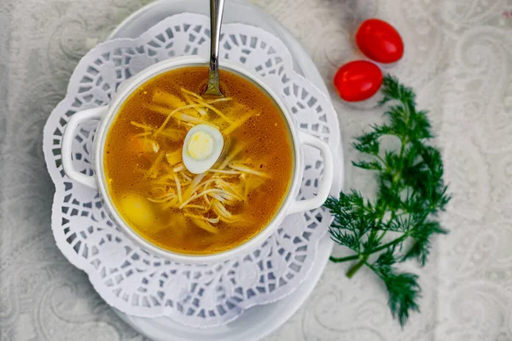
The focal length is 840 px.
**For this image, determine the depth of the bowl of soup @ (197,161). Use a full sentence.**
The distance from the camera to the bowl of soup @ (197,161) is 49.8 cm.

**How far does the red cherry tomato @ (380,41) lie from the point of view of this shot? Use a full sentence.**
The z-distance from the camera to the red cherry tomato @ (380,41) is 60.0 cm.

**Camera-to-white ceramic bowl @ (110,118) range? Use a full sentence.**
The distance from the camera to the white ceramic bowl @ (110,118) is 48.9 cm.

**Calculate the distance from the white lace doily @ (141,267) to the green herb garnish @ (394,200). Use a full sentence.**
The actual distance between the white lace doily @ (141,267) and the green herb garnish @ (394,200) is close to 18.4 cm.

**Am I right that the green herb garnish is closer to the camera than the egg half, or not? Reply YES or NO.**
NO.

